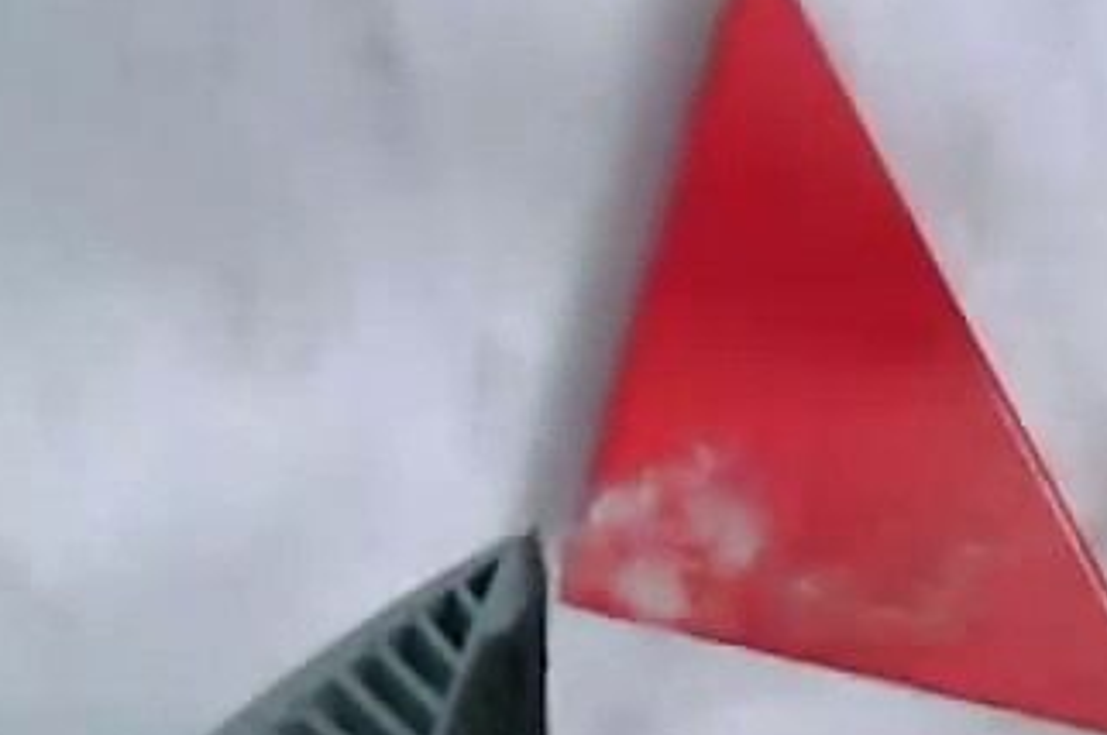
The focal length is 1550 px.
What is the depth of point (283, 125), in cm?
14.7
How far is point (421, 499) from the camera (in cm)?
15.9
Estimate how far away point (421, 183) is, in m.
0.149
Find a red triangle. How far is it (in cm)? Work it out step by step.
Position in the image: (823, 489)
Edges: (564, 553), (971, 338)
Size in the image = √((971 − 564)² + (553 − 338)²) = 460 px
Real size ≈ 4.6 cm
Depth = focal length × real size / size in the image = 1550 × 4.6 / 460 = 15.5 cm
